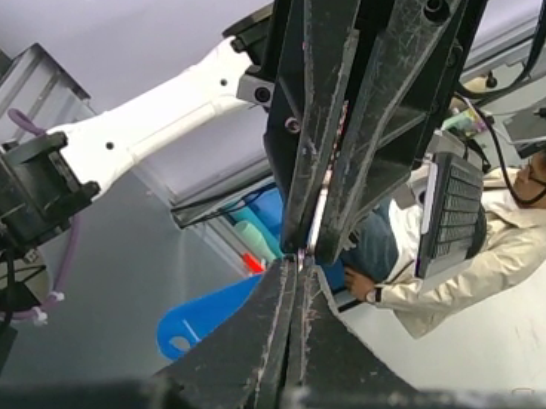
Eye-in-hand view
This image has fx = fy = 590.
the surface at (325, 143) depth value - 0.154 meters
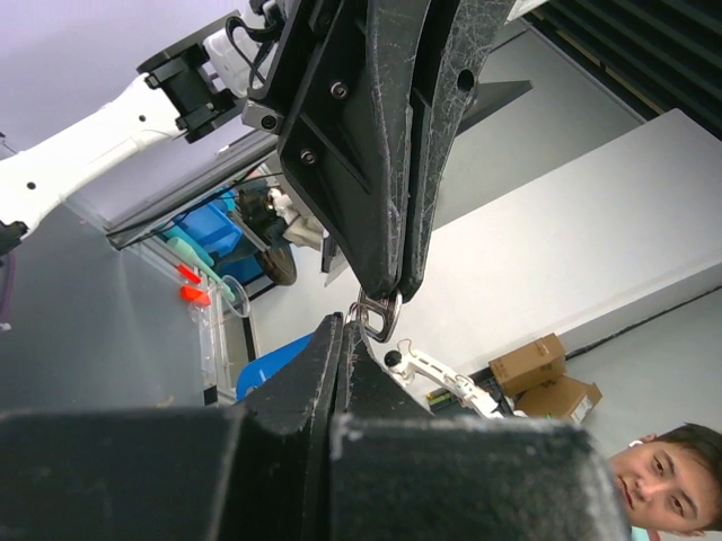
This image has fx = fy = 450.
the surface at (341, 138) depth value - 0.163 meters
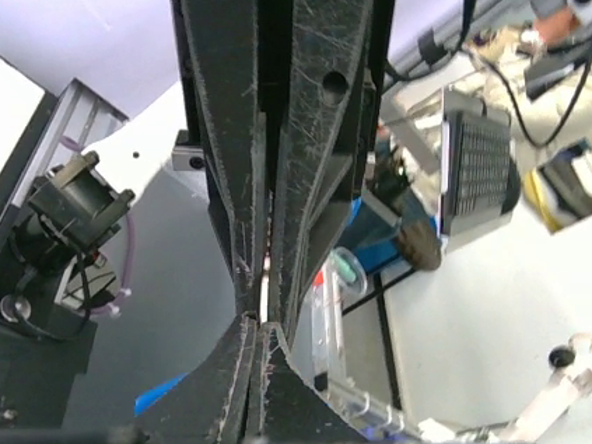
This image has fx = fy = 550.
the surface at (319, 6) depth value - 0.156 meters
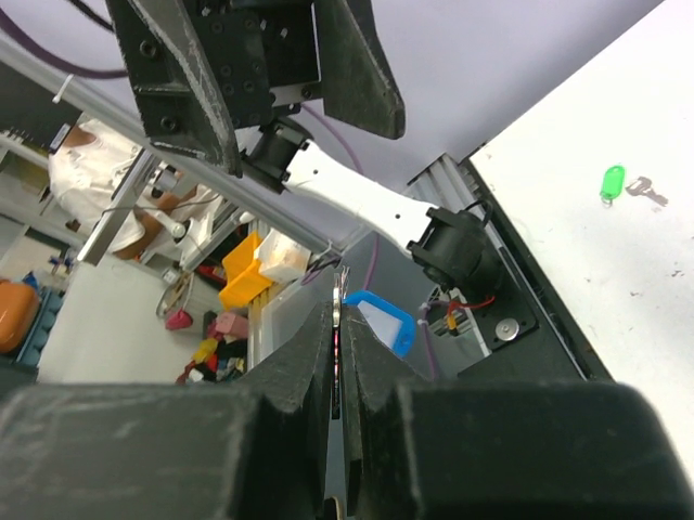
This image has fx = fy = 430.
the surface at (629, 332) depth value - 0.439 meters
